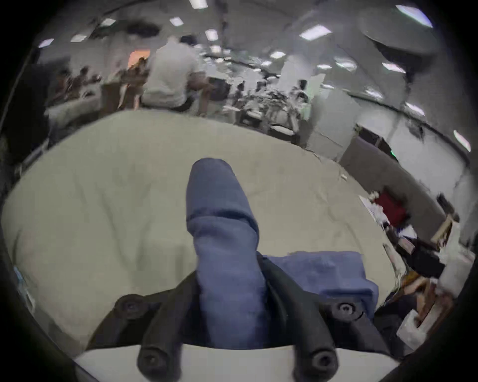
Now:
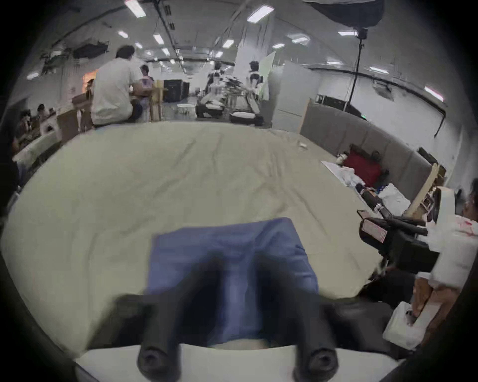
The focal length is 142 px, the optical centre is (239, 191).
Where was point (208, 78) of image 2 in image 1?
[256, 86]
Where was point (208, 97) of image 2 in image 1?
[251, 104]
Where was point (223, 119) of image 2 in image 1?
[262, 129]
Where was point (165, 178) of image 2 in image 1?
[249, 186]
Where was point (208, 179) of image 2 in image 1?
[286, 196]
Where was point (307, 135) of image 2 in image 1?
[345, 166]
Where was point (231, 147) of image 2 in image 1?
[293, 167]
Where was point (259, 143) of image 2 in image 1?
[312, 168]
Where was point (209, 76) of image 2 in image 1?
[257, 85]
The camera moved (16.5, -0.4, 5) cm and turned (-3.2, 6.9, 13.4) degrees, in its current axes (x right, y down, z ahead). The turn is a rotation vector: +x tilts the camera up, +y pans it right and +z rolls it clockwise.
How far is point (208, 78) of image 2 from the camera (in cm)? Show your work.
In image 1: (256, 86)
Lens distortion: too large to triangulate
Depth ~ 274.3 cm
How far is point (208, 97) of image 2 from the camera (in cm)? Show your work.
In image 1: (251, 104)
Lens distortion: too large to triangulate
Depth ~ 303.8 cm
